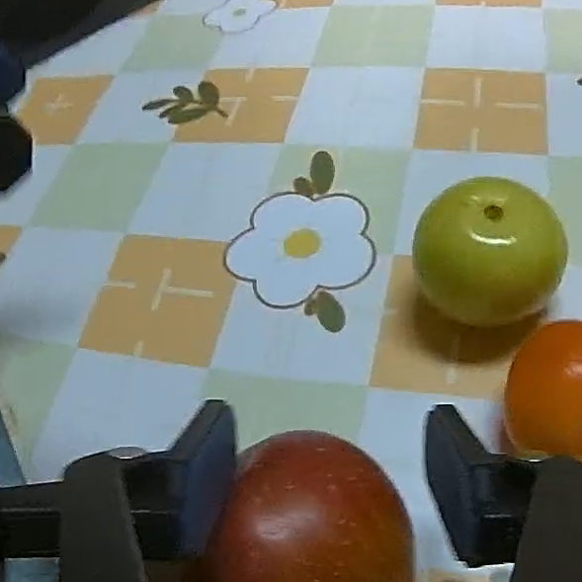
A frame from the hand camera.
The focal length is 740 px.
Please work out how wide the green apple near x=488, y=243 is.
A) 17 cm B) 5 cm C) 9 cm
B
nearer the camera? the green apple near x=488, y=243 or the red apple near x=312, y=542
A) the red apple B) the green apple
A
